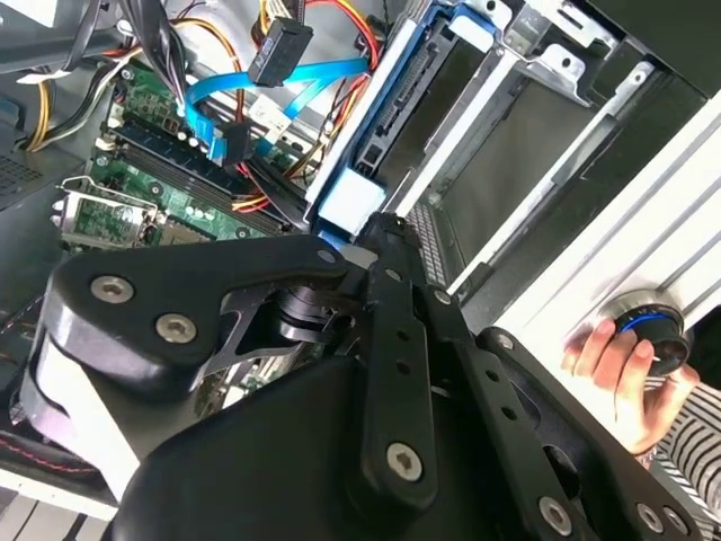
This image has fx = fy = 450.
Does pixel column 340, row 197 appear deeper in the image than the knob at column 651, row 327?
no
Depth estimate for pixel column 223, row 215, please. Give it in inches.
14.3
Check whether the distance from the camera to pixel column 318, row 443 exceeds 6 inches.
no
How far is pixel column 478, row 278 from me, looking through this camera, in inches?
8.0
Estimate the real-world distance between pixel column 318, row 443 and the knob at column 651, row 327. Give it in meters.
0.406
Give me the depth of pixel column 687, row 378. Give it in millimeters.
392
